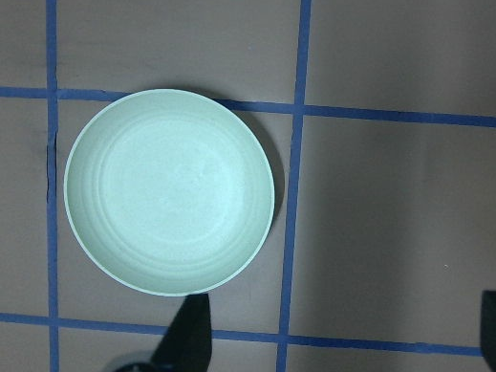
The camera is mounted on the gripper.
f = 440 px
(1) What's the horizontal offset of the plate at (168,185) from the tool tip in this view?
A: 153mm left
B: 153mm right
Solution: A
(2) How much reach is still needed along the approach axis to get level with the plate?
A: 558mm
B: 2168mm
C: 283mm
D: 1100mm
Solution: C
